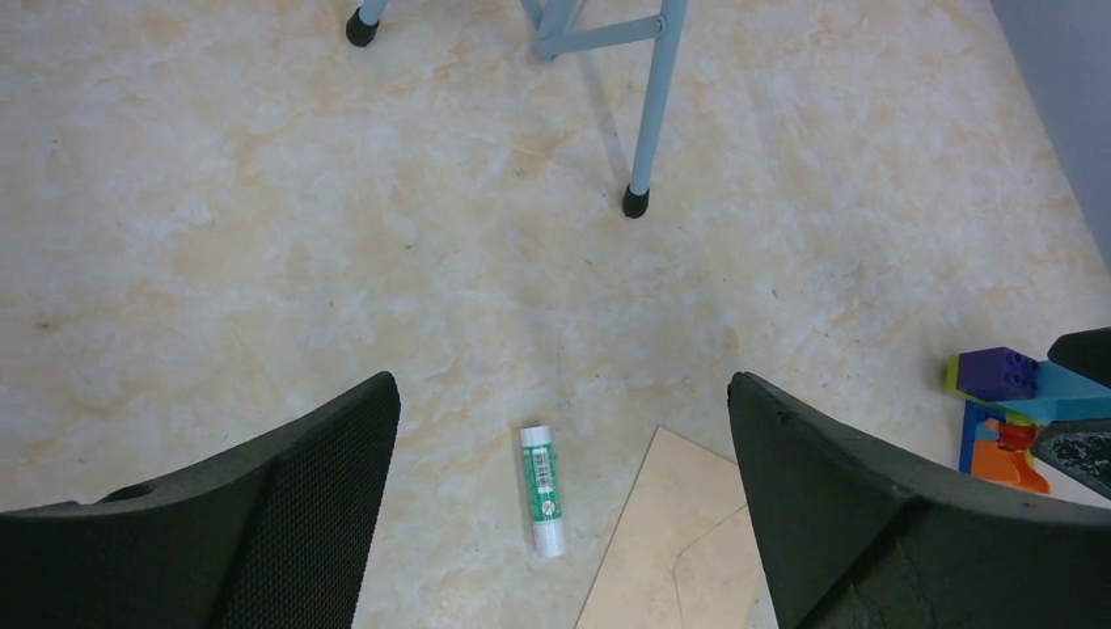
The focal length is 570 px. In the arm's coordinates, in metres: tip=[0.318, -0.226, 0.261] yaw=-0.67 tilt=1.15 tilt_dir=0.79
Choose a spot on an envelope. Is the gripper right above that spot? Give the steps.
Envelope: pixel (680, 575)
Where the gripper would land: (476, 438)
Gap right in the image: about 0.143 m
Gap up in the image: about -0.091 m
Image right, in the arm's axes = (cos(yaw), sin(yaw)) = (cos(-0.67), sin(-0.67)) = (0.784, -0.621)
Image up, in the arm's axes = (-sin(yaw), cos(yaw)) = (0.621, 0.784)
Move = gap right * image right + gap up * image up = 0.143 * (0.784, -0.621) + (-0.091) * (0.621, 0.784) = (0.056, -0.160) m
Goal = tip + move = (0.318, -0.226) + (0.056, -0.160) = (0.374, -0.386) m
Length of the move = sqrt(0.056^2 + (-0.160)^2) = 0.170 m
Lined up (within 0.02 m)? 0.170 >= 0.02, so no
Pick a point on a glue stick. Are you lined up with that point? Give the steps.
Glue stick: pixel (541, 481)
Where the gripper would land: (476, 438)
Gap right in the image: about 0.041 m
Gap up in the image: about -0.028 m
Image right, in the arm's axes = (cos(yaw), sin(yaw)) = (cos(-0.67), sin(-0.67)) = (0.784, -0.621)
Image up, in the arm's axes = (-sin(yaw), cos(yaw)) = (0.621, 0.784)
Move = gap right * image right + gap up * image up = 0.041 * (0.784, -0.621) + (-0.028) * (0.621, 0.784) = (0.015, -0.047) m
Goal = tip + move = (0.318, -0.226) + (0.015, -0.047) = (0.333, -0.273) m
Length of the move = sqrt(0.015^2 + (-0.047)^2) = 0.049 m
Lined up (within 0.02 m)? 0.049 >= 0.02, so no
